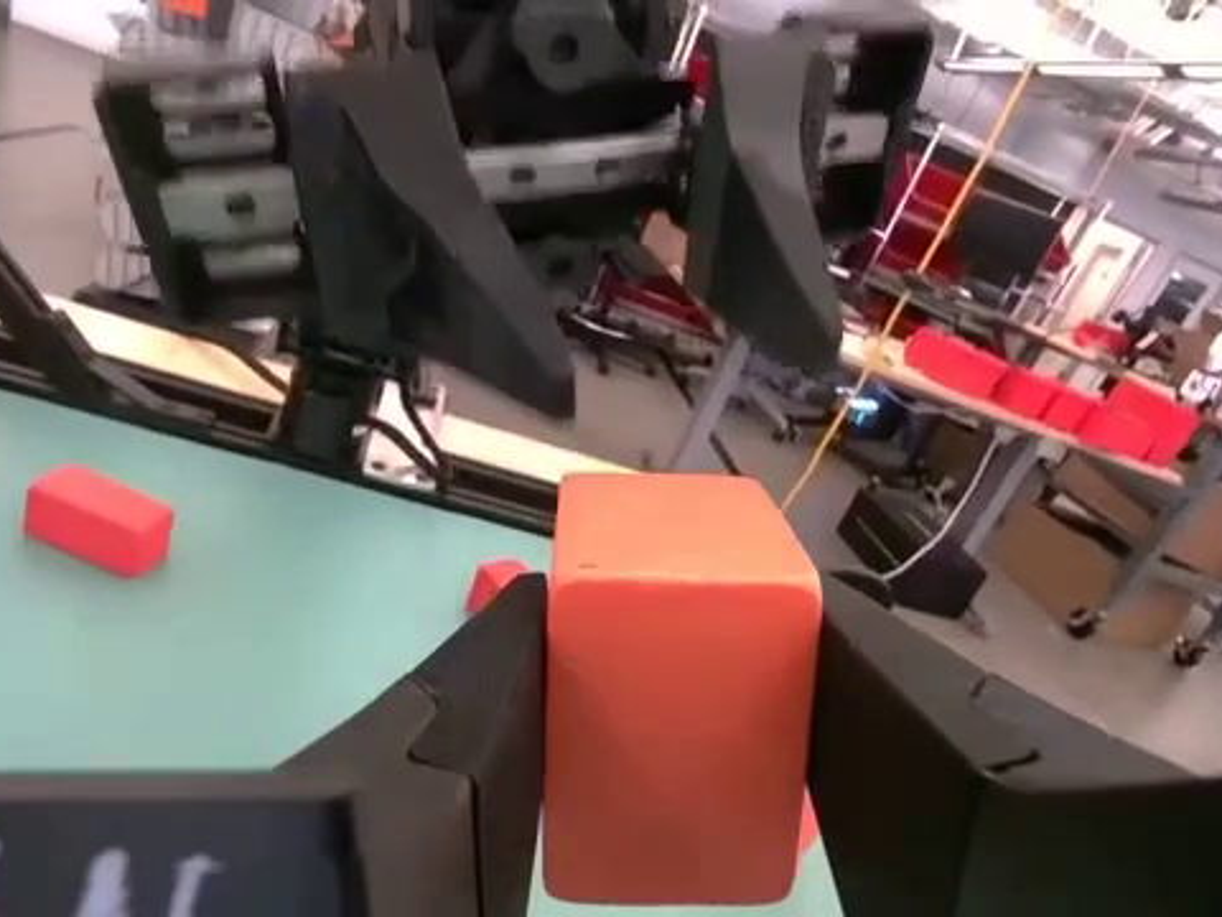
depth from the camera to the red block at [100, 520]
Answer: About 15.0 in
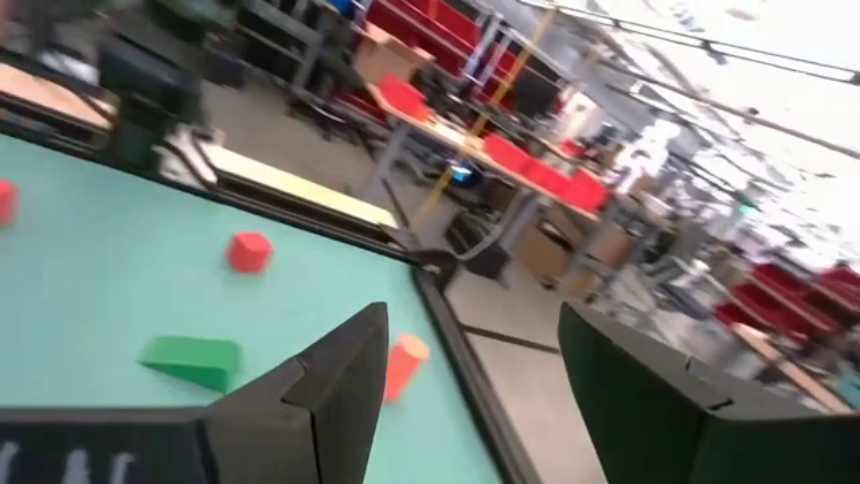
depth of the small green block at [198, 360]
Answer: About 11.8 in
